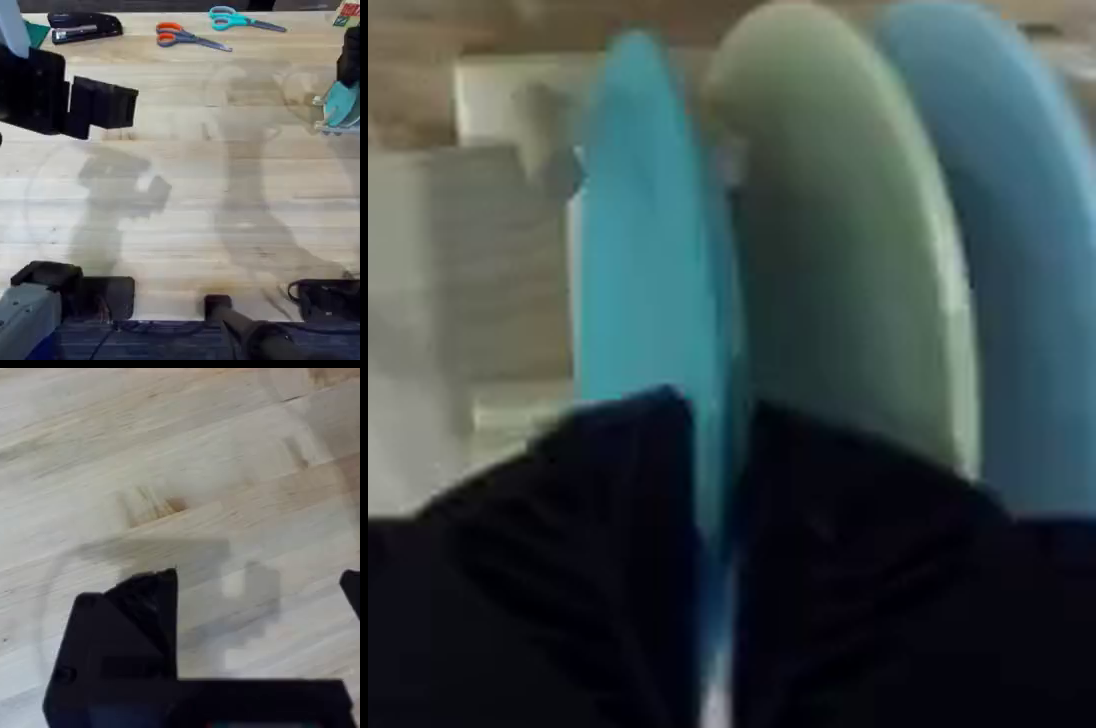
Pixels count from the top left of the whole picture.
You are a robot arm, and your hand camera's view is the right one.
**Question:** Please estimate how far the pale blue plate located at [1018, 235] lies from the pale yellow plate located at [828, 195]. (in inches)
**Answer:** 1.1 in

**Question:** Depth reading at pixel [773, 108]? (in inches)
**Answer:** 9.0 in

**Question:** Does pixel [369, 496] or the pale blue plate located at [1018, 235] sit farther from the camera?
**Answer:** Pixel [369, 496]

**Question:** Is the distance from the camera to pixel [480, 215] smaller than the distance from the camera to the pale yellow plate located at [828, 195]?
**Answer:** Nope

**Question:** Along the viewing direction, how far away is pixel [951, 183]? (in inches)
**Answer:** 8.7 in

